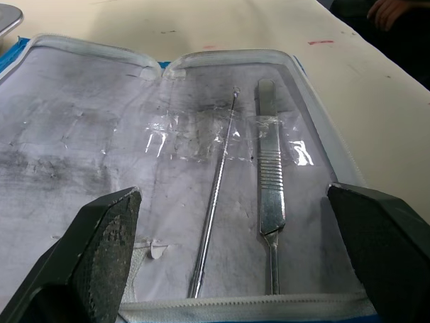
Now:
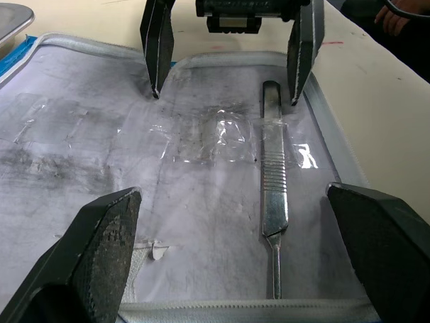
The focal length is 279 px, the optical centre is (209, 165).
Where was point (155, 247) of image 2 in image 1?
[153, 246]
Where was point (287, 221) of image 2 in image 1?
[284, 219]
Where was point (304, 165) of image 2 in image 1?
[300, 162]
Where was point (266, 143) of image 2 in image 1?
[262, 141]
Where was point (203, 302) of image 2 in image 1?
[206, 299]
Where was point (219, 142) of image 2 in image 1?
[216, 139]
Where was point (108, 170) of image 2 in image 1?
[105, 170]
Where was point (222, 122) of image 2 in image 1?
[219, 119]
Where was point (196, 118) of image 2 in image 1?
[192, 116]
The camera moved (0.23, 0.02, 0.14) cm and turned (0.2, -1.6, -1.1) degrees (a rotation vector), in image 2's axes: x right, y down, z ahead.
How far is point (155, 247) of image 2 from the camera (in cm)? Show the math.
In image 1: (153, 246)
Lens distortion: small
Without the rotation = (153, 246) rotated by (-0.2, 1.6, 1.1) degrees = (159, 246)
Shift in x = 159 − 155 = 4 px, too small to triangulate
Depth by eye ≈ 9.2 cm
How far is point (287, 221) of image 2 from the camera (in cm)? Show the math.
In image 1: (284, 219)
Lens distortion: small
Without the rotation = (284, 219) rotated by (-0.2, 1.6, 1.1) degrees = (291, 222)
Shift in x = 291 − 287 = 4 px, too small to triangulate
Depth by eye ≈ 9.5 cm
